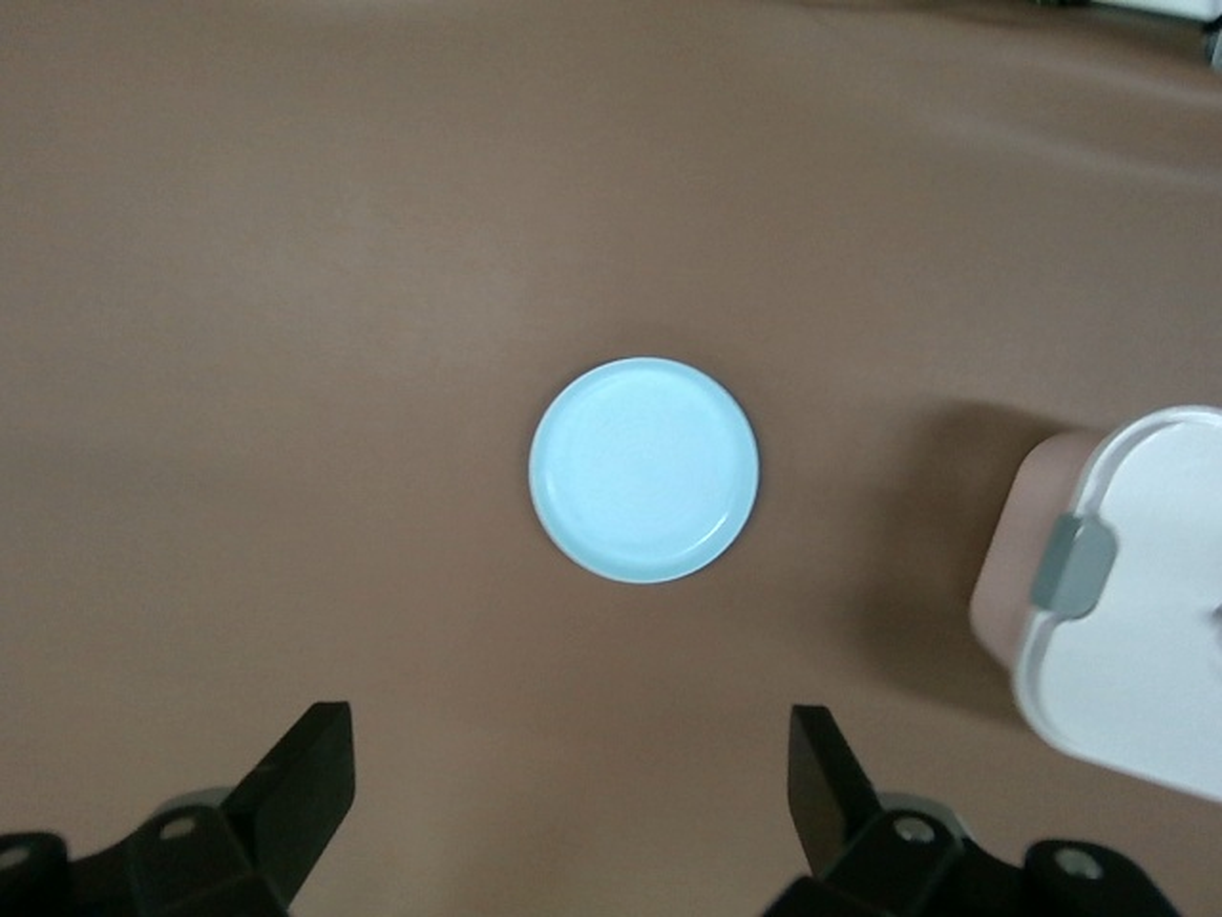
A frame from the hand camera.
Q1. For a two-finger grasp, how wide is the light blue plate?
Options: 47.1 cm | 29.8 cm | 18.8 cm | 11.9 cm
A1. 18.8 cm

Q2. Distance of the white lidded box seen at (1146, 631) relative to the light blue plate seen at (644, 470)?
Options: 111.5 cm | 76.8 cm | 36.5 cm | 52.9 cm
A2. 36.5 cm

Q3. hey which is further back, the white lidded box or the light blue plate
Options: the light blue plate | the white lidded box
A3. the light blue plate

